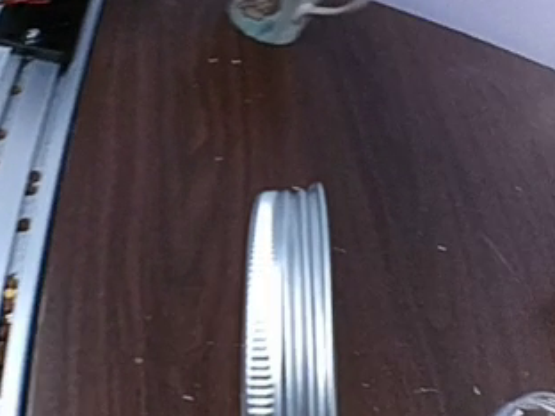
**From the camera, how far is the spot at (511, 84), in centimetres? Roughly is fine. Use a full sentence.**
The distance between the lens and the spot at (511, 84) is 70 cm.

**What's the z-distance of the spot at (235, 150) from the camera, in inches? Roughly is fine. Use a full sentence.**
The distance between the lens and the spot at (235, 150) is 18 in.

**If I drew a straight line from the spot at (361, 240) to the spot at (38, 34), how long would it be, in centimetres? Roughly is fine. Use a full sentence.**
A straight line from the spot at (361, 240) to the spot at (38, 34) would be 29 cm long.

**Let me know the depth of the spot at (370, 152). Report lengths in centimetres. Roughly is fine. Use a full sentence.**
The spot at (370, 152) lies at roughly 51 cm from the camera.

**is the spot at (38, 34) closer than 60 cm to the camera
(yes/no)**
Yes.

